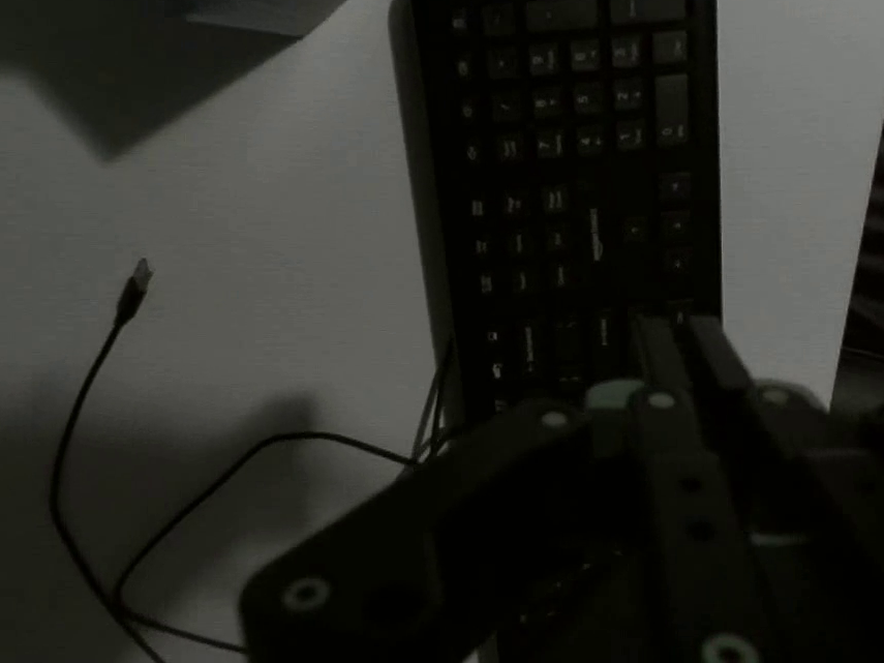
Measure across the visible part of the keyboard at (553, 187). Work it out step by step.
Physical size ≈ 13.6 cm
Endpoints: (439, 202), (718, 166)
Apparent size = sqrt((718 - 439)^2 + (202 - 166)^2) = 281 px
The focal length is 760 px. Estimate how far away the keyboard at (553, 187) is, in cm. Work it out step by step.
Depth = focal length * physical size / apparent size = 760 * 13.6 / 281 = 36.8 cm
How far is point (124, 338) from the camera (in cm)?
41.1
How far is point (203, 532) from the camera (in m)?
0.448
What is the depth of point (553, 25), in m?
0.340
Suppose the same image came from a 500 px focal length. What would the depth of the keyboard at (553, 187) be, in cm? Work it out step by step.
Depth = focal length * physical size / apparent size = 500 * 13.6 / 281 = 24.2 cm
